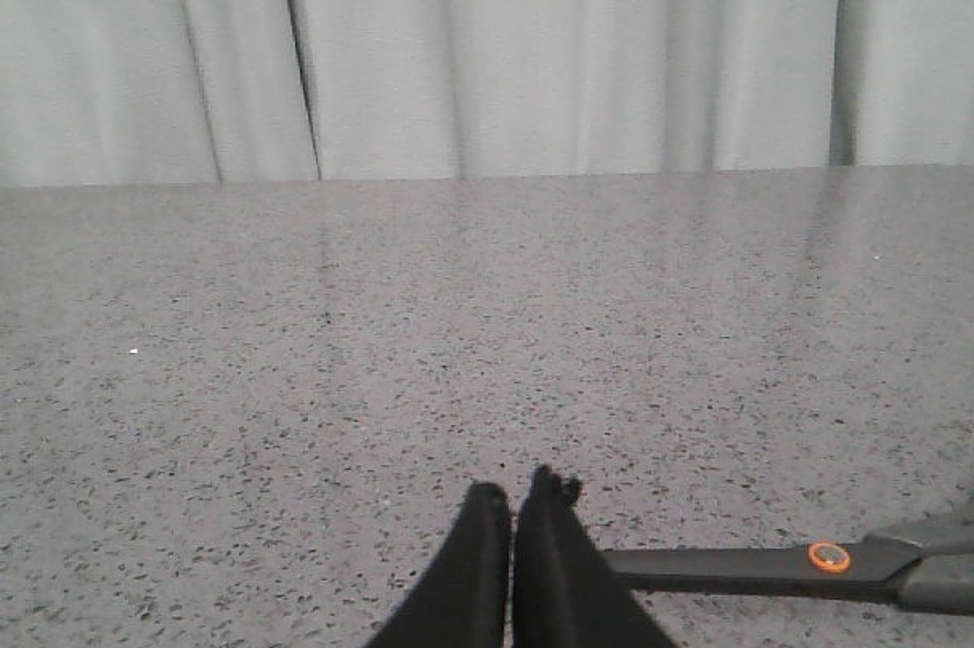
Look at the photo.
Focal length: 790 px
To grasp the scissors seen at (957, 562), the jaws have to slide right.
Projected onto the approach axis, the distance from the fingertips to the scissors seen at (957, 562) comes to 8 cm.
